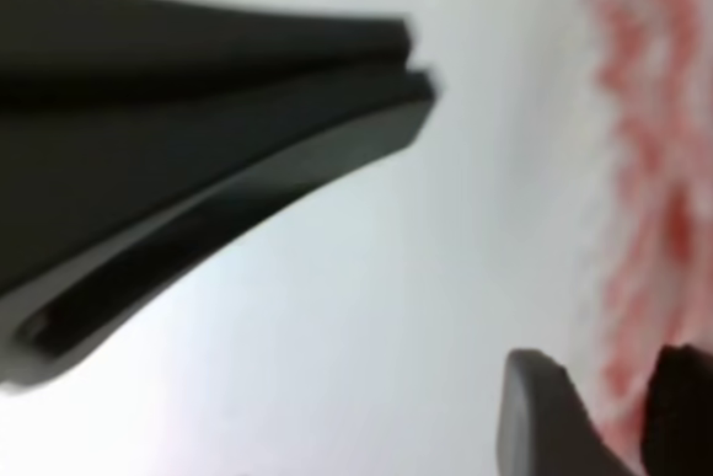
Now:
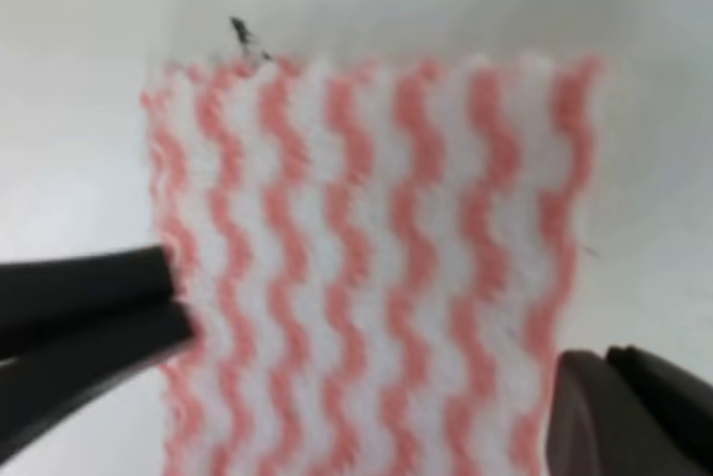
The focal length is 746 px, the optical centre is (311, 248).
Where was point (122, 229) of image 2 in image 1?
[502, 146]
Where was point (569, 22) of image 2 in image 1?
out of view
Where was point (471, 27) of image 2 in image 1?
out of view
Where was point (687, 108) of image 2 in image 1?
out of view
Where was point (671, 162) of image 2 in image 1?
out of view
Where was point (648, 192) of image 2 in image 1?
out of view
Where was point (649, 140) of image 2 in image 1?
out of view
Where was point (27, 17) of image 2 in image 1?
out of view
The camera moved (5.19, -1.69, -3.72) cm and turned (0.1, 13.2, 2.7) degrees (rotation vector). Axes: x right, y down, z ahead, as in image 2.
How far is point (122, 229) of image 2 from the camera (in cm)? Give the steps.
Match in image 1: (502, 146)
Lens distortion: small
Corrected for the turn = (502, 146) rotated by (-0.1, -13.2, -2.7) degrees = (321, 146)
Shift in x = 321 - 122 = 199 px
Pixels from centre = 321 - 311 = 10 px
Depth = (focal length · move right - pixels from centre · move ahead) / shift = (746 · 5.19 - 10 · (-3.72)) / 199 = (3871.74 - (-37.2)) / 199 = 3908.94 / 199 = 19.6 cm
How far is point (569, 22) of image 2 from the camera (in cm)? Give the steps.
Match in image 1: out of view, so can't triangulate
Depth by eye ≈ 14.8 cm
